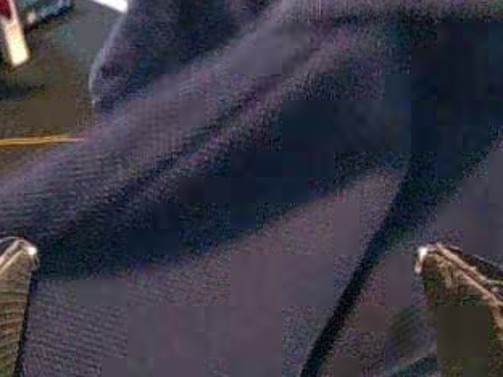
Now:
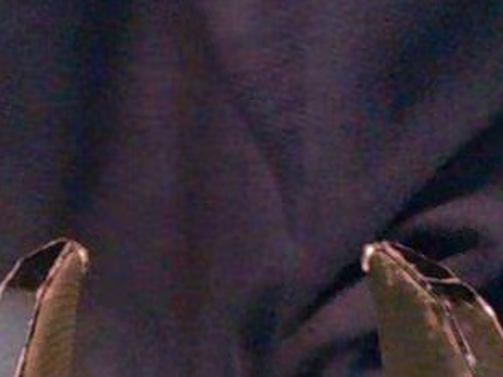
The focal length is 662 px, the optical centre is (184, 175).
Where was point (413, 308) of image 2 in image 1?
on the gripper
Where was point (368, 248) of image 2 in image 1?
on the gripper
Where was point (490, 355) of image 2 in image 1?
on the gripper
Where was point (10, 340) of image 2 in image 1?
on the gripper
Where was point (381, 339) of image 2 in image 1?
on the gripper
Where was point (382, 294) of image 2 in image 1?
on the gripper
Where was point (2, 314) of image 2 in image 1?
on the gripper
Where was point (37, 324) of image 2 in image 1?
on the gripper
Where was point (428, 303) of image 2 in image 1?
on the gripper
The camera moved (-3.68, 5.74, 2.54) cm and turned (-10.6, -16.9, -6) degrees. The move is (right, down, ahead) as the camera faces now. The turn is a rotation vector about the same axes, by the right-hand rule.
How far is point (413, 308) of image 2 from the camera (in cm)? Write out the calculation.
Match in image 1: it moves with the camera, so can't triangulate
Estimated depth ≈ 9.0 cm
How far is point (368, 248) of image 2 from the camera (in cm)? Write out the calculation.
Match in image 1: it moves with the camera, so can't triangulate
Estimated depth ≈ 11.0 cm
